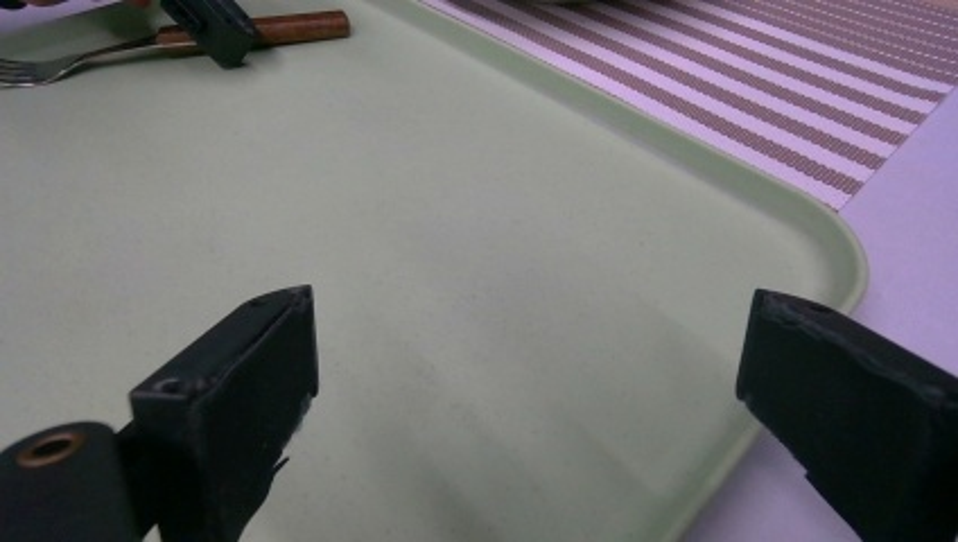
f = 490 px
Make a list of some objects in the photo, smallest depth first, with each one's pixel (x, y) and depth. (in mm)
- green tray: [534, 290]; 162 mm
- striped placemat: [816, 95]; 235 mm

